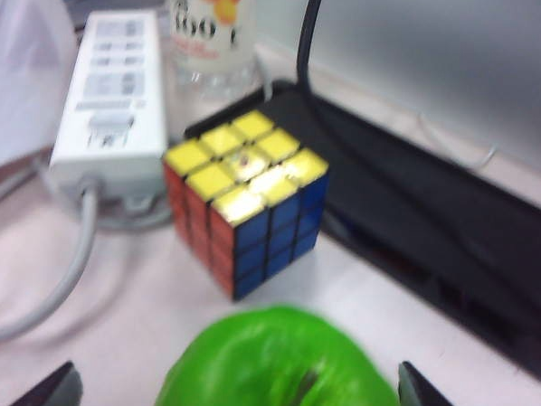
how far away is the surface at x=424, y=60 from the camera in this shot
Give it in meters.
0.312 meters
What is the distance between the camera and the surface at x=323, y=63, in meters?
0.369 meters
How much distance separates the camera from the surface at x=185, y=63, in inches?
12.0 inches
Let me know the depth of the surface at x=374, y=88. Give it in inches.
13.7 inches
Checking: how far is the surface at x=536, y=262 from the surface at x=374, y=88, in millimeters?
189 millimeters
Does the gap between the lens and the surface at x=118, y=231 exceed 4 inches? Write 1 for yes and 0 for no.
1
